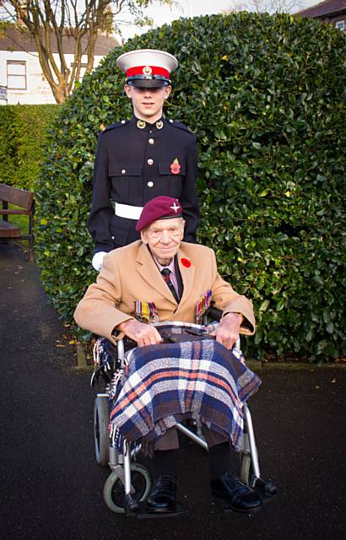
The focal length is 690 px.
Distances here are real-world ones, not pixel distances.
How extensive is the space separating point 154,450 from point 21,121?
17088 mm

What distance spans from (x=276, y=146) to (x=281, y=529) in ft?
9.48

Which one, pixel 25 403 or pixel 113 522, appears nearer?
pixel 113 522

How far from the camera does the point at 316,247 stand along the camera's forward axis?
16.8ft

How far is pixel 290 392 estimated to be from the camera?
501 cm

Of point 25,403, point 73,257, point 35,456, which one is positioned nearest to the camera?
point 35,456

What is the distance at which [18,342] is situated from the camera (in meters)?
6.16

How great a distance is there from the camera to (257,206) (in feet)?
16.9

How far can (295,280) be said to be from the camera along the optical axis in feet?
17.0

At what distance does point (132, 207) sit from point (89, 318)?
1.06 m

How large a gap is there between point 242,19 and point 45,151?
2.12 metres

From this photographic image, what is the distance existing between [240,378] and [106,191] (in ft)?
5.19

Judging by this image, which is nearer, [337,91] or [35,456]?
[35,456]

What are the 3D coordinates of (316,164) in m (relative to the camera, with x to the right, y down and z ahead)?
(1.05, -0.77, 5.07)

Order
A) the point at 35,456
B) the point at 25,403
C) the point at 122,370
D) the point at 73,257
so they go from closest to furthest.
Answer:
the point at 122,370 < the point at 35,456 < the point at 25,403 < the point at 73,257

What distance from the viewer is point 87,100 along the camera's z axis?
19.0 ft

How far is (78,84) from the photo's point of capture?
19.9ft

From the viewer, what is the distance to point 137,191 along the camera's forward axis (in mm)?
4184

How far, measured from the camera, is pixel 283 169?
16.8 ft

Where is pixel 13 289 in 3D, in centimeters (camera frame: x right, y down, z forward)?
(-189, 23, 816)

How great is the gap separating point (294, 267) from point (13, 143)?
1513 cm

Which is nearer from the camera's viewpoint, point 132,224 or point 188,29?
point 132,224

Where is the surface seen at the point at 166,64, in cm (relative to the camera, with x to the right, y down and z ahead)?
(-4, -120, 405)
